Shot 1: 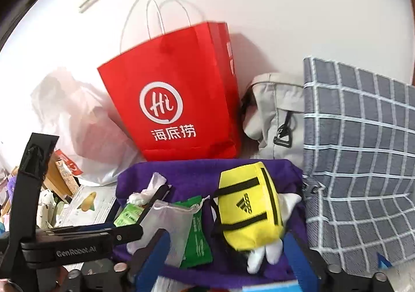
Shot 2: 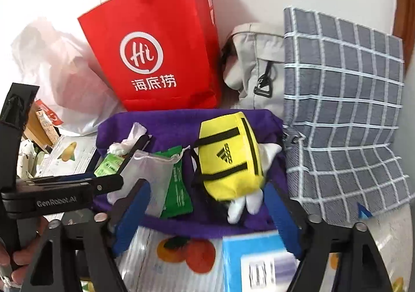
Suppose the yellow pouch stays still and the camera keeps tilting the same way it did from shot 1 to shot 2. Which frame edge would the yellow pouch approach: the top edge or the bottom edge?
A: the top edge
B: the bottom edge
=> A
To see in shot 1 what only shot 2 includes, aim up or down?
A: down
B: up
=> A
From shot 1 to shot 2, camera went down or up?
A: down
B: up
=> A
